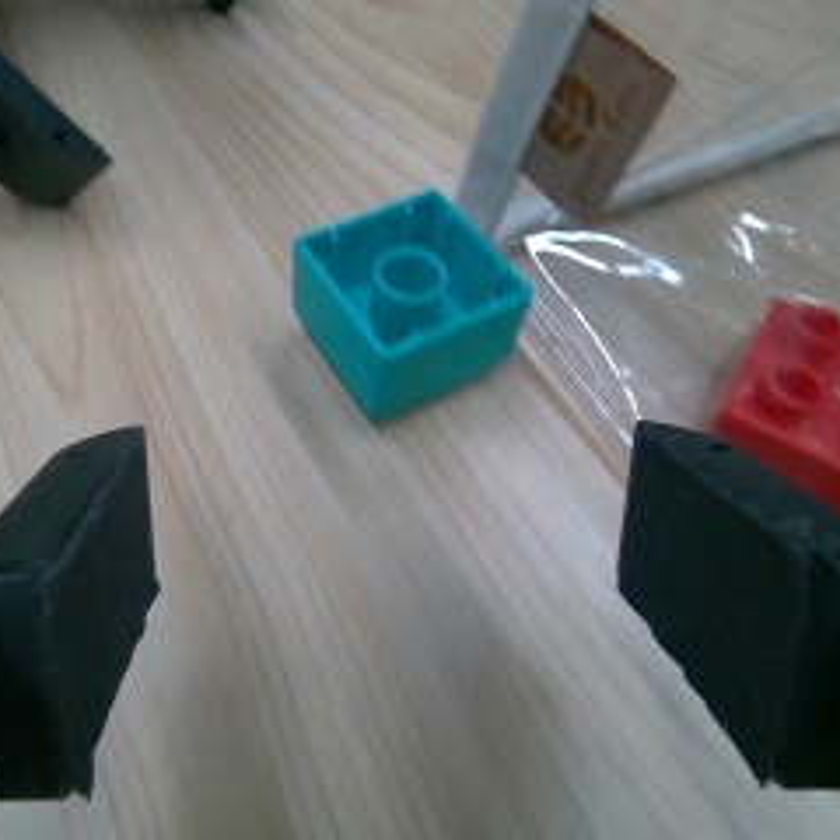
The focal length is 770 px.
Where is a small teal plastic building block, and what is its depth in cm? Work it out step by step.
Pixel: (411, 292)
Edges: (316, 343), (497, 252)
Apparent span = √((497 − 316)² + (343 − 252)²) = 203 px
Real span ≈ 3.7 cm
Distance from the camera = focal length × real span / apparent span = 770 × 3.7 / 203 = 14.0 cm
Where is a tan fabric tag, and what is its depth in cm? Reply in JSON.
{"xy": [610, 92], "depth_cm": 12.1}
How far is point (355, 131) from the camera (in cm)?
19.4
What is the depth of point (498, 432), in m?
0.143
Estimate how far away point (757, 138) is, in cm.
18.6
